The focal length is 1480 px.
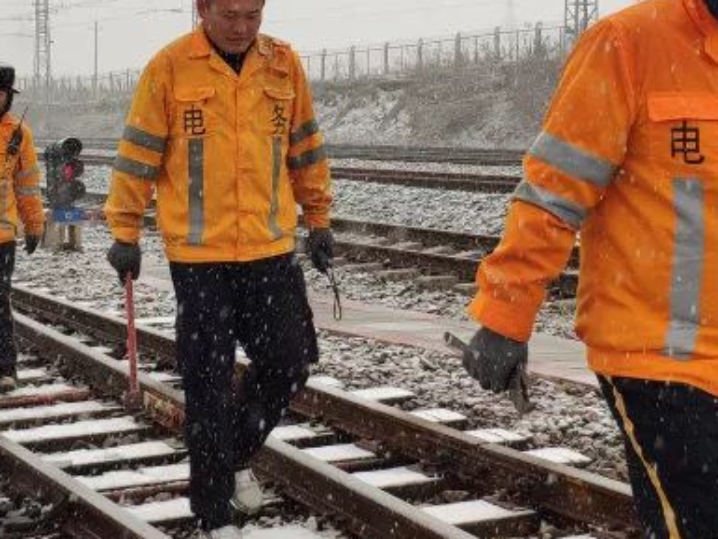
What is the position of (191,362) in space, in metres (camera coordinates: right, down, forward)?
(-0.58, 0.32, 5.12)

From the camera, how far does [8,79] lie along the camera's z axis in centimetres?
806

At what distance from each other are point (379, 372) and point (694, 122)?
5.80 meters

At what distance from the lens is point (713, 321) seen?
271 centimetres

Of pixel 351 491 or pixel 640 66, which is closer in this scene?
pixel 640 66

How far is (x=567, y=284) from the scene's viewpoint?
11.3 m

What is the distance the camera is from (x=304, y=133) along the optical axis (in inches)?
210

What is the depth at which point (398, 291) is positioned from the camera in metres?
12.2

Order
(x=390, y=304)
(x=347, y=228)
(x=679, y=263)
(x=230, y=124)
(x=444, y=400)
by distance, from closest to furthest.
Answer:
(x=679, y=263) < (x=230, y=124) < (x=444, y=400) < (x=390, y=304) < (x=347, y=228)

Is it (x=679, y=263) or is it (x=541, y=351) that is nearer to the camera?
(x=679, y=263)

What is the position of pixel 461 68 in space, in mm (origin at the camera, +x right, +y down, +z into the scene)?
(3045, -5987, 43920)

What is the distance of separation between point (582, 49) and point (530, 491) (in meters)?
3.08

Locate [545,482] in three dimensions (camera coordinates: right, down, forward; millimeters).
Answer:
(694, 792, 5497)

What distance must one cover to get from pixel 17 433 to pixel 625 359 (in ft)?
15.2

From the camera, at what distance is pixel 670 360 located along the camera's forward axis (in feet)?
8.91

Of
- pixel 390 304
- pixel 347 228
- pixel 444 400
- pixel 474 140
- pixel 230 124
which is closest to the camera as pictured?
pixel 230 124

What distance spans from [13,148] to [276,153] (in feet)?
11.6

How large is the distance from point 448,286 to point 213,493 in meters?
7.13

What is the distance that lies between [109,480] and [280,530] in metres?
1.02

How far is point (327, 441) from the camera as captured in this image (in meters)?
6.70

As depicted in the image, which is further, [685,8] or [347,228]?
[347,228]

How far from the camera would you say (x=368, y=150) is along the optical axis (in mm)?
31857

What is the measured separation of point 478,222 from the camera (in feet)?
53.9
